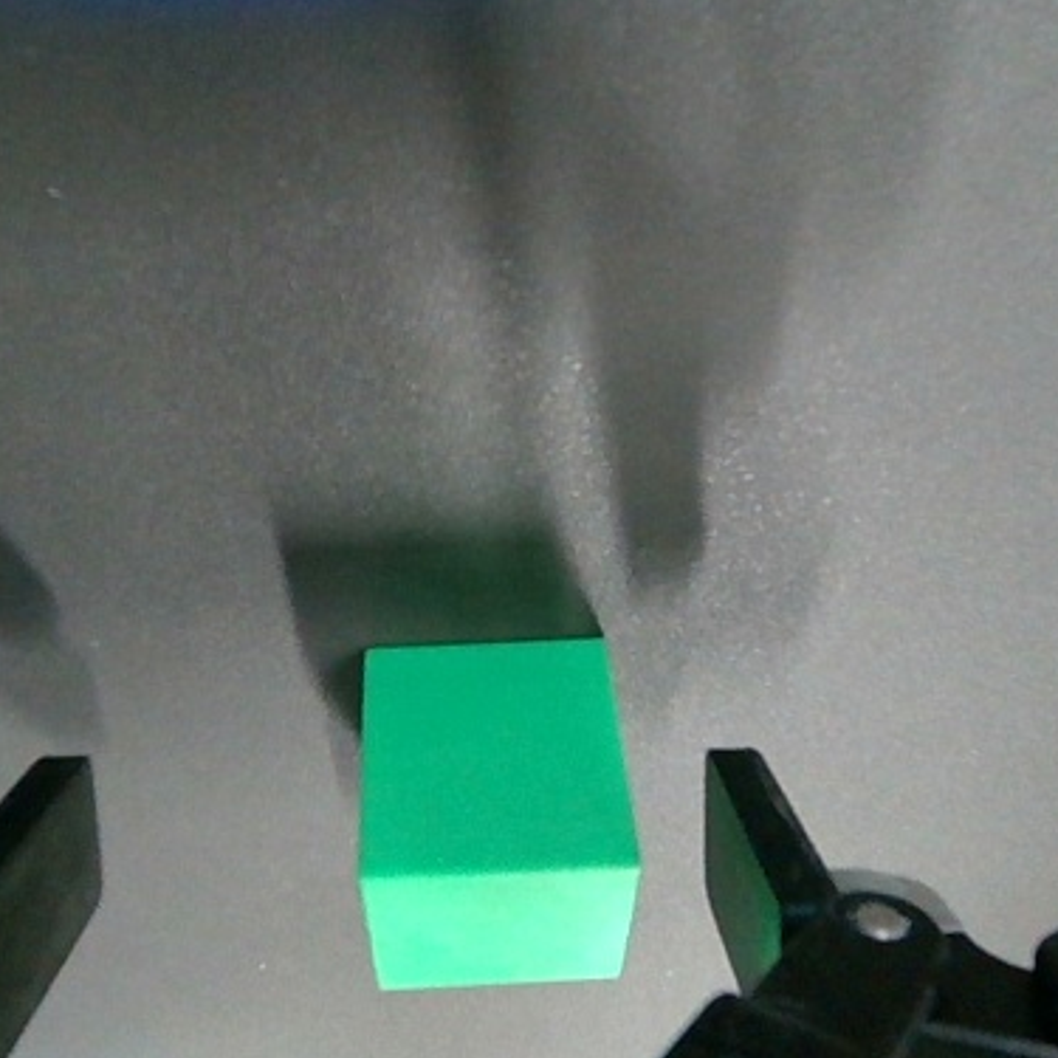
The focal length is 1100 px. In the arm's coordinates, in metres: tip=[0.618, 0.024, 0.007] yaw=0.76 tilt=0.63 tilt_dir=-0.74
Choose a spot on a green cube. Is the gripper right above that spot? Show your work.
Green cube: at (500, 856)
Spot straight below the gripper: (405, 828)
Gap right in the image ≈ 0.013 m
Gap up in the image ≈ 0.026 m (as if seen from straight overhead; perspective puts the point's pixel below the landing spot)
Image right, in the arm's axes = (cos(yaw), sin(yaw)) = (cos(0.76), sin(0.76)) = (0.725, 0.689)
Image up, in the arm's axes = (-sin(yaw), cos(yaw)) = (-0.689, 0.725)
Move = gap right × image right + gap up × image up = 0.013 × (0.725, 0.689) + 0.026 × (-0.689, 0.725) = (-0.008, 0.028) m
Target = tip + move = (0.618, 0.024) + (-0.008, 0.028) = (0.610, 0.052) m
Length of the move = √((-0.008)² + 0.028²) = 0.029 m
Lined up (within 0.02 m)? 0.029 ≥ 0.02, so no
